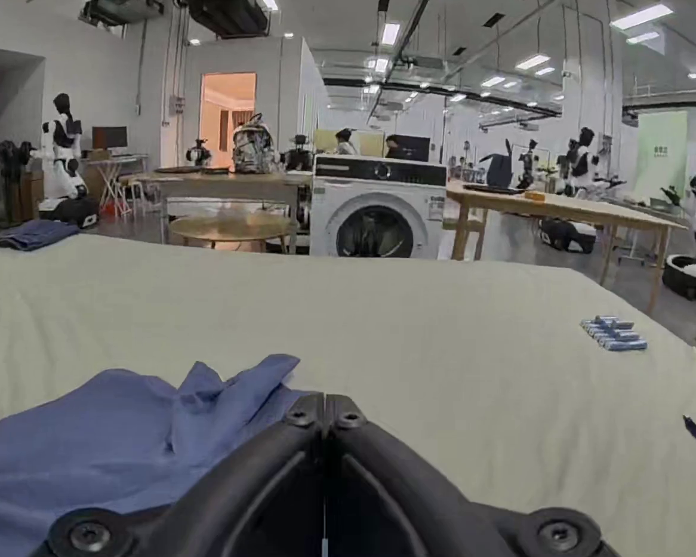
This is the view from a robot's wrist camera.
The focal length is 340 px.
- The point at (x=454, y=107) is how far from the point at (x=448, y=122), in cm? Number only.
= 40.3
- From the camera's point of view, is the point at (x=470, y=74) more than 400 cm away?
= Yes
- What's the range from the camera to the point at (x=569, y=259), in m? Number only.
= 3.627
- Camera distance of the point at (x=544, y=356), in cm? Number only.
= 52.4
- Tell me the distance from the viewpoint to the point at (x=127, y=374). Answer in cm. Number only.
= 38.9
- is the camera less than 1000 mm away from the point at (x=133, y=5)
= No
